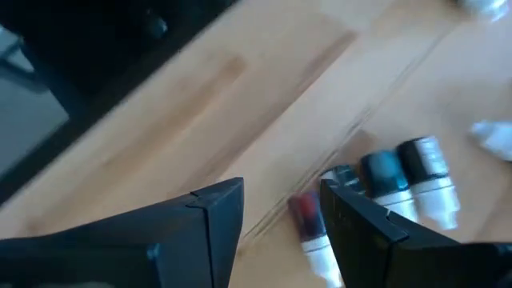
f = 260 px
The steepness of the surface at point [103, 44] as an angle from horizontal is 0 degrees.
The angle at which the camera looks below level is 71 degrees.
